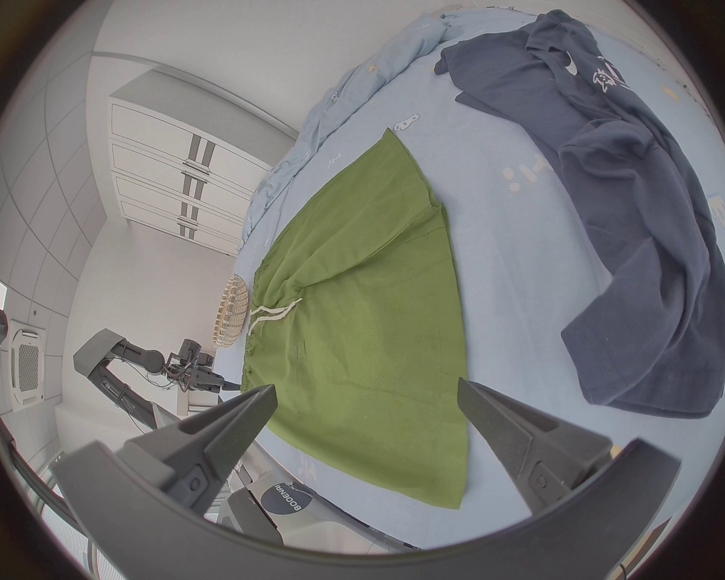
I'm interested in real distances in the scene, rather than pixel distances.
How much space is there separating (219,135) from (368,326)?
1.622 meters

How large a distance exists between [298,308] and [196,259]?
270.7 centimetres

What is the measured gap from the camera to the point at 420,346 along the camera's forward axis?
6.35 inches

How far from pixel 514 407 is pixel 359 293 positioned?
0.632 feet

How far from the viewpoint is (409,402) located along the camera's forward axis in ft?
0.498

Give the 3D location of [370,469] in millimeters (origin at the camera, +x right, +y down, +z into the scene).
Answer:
(10, 167, 142)

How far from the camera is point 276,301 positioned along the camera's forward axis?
38.2cm

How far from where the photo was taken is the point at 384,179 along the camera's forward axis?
254 millimetres

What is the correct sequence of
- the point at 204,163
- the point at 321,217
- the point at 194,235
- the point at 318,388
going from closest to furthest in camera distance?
the point at 318,388
the point at 321,217
the point at 204,163
the point at 194,235

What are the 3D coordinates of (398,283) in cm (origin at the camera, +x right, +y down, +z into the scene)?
(3.8, -0.7, 19.5)

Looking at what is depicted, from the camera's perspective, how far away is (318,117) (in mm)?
581

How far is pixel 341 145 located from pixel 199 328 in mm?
3053

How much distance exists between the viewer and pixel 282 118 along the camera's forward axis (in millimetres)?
1250

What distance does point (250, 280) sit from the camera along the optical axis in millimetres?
695

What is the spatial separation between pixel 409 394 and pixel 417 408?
0.014 m

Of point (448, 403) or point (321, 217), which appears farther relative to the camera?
point (321, 217)

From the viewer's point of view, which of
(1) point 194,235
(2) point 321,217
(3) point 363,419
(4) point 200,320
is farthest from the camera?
(4) point 200,320

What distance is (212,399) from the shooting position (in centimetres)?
240.8

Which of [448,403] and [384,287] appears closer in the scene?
[448,403]

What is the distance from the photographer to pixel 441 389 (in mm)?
138

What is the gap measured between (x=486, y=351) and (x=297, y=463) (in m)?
0.313

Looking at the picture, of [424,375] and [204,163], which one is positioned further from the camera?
[204,163]

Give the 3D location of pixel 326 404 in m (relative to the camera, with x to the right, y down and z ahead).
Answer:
(-0.042, 0.141, 0.219)
